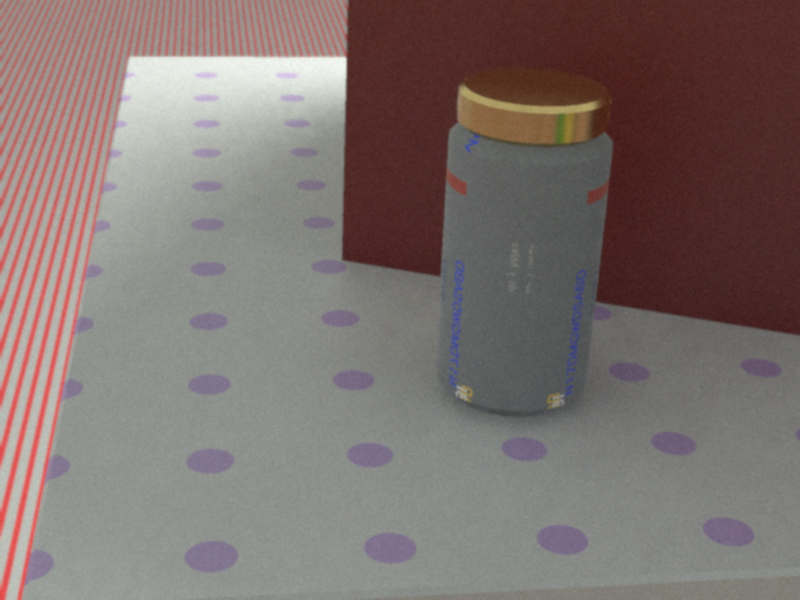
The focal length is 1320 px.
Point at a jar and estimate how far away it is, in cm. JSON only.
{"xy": [522, 239], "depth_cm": 48.1}
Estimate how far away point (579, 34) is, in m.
0.574
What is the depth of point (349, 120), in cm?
62.4
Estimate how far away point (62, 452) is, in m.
0.482
